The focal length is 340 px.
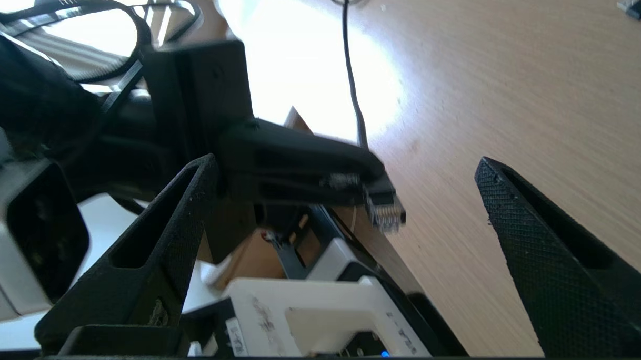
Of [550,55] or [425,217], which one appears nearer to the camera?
[550,55]

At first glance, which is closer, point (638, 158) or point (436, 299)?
point (638, 158)

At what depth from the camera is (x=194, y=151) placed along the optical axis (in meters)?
0.165

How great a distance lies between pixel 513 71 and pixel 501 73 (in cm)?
1.4

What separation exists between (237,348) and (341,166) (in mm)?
240

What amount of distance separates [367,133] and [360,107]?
0.165ft

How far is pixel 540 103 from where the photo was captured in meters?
0.329

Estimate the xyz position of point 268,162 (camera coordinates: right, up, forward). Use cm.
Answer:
(-2.5, 0.9, 16.1)

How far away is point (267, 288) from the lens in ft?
1.211

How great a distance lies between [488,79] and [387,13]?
9.18 inches

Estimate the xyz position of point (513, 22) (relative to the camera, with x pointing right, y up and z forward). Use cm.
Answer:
(21.0, 17.1, 36.4)

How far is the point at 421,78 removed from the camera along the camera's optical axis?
0.458m

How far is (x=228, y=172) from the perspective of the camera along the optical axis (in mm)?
169

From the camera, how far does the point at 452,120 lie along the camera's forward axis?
1.344 feet

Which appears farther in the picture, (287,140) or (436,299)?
(436,299)

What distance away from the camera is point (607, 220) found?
27.5cm

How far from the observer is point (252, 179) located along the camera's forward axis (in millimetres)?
168
